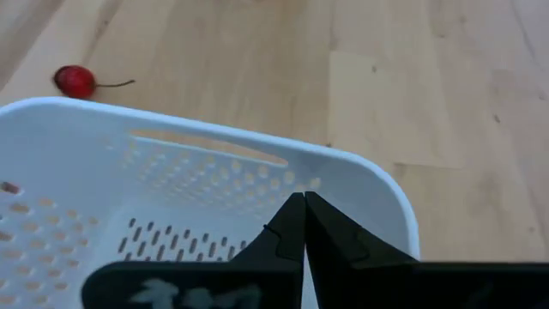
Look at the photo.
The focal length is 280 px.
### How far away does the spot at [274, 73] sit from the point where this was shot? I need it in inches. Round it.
about 10 inches

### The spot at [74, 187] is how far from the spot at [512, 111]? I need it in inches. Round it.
about 13 inches

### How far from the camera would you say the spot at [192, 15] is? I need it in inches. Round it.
about 11 inches

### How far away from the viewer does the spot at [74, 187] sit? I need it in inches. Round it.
about 5 inches

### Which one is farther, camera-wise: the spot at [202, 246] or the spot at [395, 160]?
the spot at [395, 160]

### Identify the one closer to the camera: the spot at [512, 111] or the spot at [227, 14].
the spot at [512, 111]

